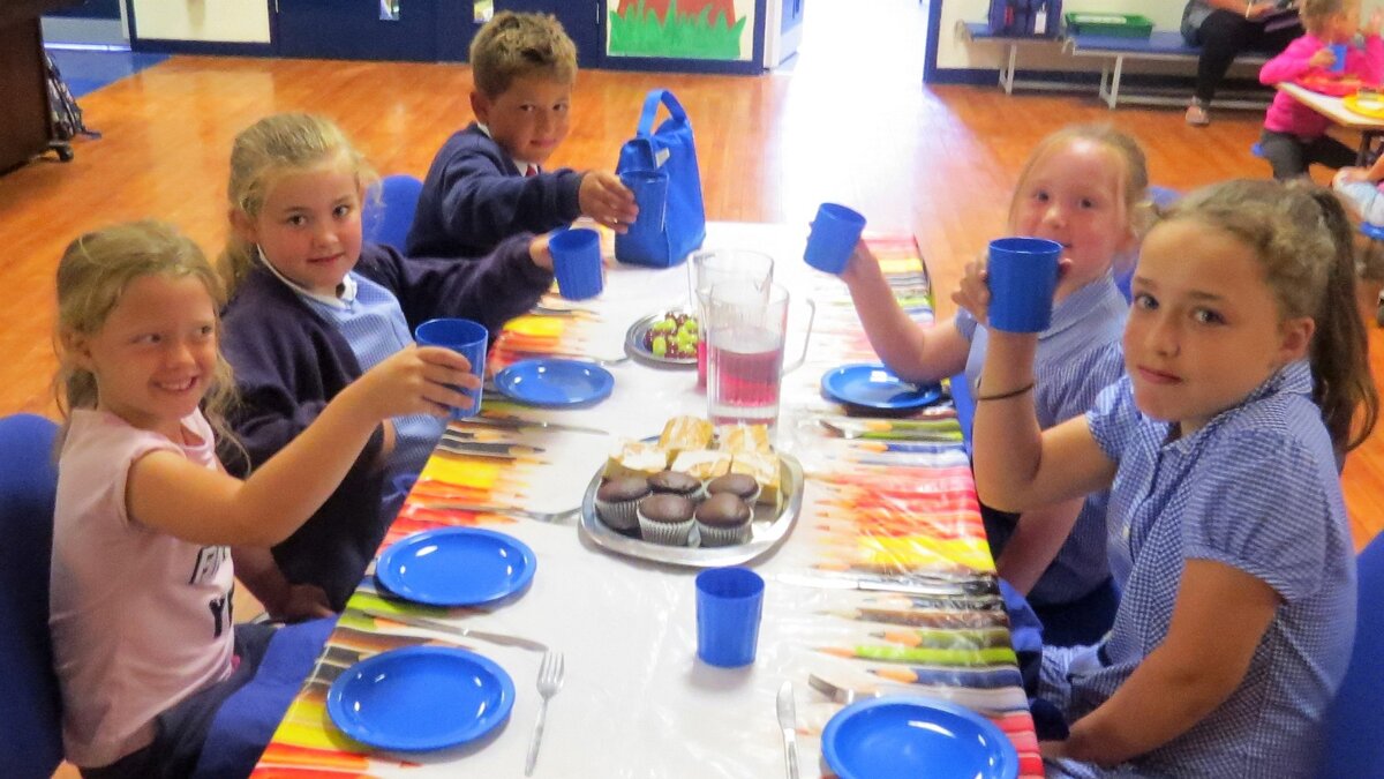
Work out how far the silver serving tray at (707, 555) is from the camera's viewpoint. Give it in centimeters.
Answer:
About 227.7 cm from the camera.
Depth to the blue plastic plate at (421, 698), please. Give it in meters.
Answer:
Roughly 2.055 m.
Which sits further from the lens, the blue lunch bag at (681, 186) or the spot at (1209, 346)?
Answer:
The blue lunch bag at (681, 186), I'd say.
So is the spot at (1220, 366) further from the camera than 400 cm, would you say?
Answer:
No
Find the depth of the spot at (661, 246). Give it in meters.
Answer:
That's 3.306 m.
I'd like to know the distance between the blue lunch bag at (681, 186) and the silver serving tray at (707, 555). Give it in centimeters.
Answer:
Approximately 125.6 cm.
